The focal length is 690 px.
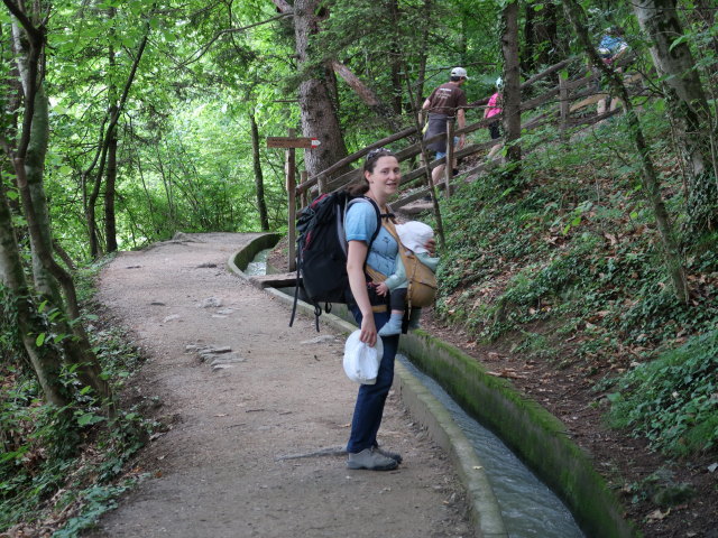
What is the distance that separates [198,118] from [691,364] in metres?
31.1

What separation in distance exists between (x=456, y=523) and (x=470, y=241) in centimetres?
757

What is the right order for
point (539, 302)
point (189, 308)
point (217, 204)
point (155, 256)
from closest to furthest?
point (539, 302), point (189, 308), point (155, 256), point (217, 204)

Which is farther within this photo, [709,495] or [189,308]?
[189,308]

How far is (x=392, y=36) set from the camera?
40.5ft

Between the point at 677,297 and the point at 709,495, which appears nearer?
the point at 709,495

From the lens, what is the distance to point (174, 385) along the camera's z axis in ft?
24.5

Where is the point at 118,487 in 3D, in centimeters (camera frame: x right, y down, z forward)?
(-164, 149, 472)

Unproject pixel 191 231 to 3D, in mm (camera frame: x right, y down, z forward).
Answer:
(-6879, -1541, 28375)

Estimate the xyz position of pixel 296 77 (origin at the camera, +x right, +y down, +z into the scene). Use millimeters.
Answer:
(-1339, -4113, 14875)

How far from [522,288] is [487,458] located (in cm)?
293

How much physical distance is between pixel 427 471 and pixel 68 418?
3.77 metres

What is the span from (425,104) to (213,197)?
16.4 meters

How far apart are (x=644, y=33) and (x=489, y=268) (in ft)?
14.3

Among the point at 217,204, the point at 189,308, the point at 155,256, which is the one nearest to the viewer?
the point at 189,308

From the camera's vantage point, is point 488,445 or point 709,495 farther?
point 488,445

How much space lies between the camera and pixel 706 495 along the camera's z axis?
411cm

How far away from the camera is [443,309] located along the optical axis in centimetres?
965

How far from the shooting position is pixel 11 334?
6742 millimetres

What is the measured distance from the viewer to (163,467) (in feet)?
16.9

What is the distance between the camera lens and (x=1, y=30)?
27.7 feet

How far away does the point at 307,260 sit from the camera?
4352 millimetres

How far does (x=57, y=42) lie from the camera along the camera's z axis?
23.9ft
